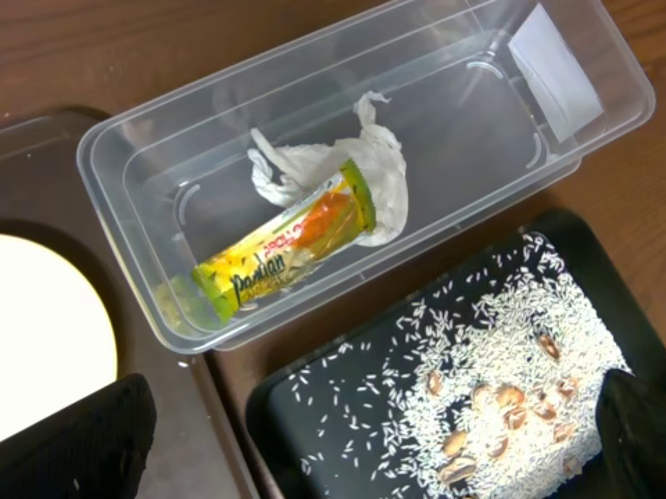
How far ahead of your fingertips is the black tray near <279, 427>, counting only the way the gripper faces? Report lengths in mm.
Roughly 162 millimeters.
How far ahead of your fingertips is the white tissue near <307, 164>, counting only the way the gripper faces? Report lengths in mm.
Roughly 242 millimeters.
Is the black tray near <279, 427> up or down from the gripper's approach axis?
Down.
